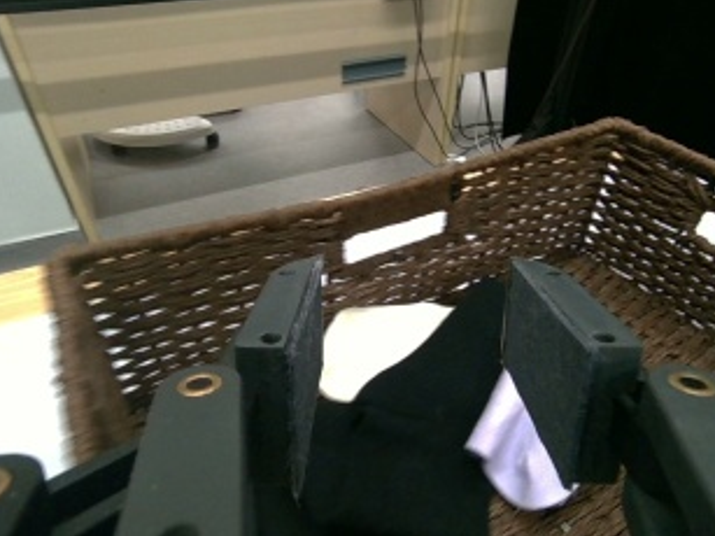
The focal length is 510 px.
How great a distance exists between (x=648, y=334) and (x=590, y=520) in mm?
156

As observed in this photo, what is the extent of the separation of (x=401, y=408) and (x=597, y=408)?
0.214 metres

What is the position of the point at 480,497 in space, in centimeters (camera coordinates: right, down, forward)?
(6.3, 11.7, 25.6)

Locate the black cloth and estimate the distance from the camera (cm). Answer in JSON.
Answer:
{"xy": [406, 446], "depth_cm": 26.4}

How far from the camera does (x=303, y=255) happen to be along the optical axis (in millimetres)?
300

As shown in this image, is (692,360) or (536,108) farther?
(536,108)

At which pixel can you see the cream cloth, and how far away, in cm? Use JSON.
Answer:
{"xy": [376, 346], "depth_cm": 31.9}

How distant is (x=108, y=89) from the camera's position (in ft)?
4.055

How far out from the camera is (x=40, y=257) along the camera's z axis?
4.532 feet

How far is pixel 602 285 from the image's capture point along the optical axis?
0.393 meters

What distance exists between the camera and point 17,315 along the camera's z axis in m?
0.385

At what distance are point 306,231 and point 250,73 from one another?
47.28 inches

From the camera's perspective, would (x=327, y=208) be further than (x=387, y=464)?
Yes

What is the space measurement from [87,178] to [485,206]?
1.564 m

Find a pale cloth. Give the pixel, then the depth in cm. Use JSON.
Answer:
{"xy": [511, 450], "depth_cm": 26.1}

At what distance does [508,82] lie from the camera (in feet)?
4.926

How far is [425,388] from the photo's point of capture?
0.951 ft

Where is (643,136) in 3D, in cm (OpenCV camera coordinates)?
(20.0, -9.2, 34.9)

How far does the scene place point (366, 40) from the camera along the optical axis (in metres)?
1.427

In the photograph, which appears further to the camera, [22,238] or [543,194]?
[22,238]
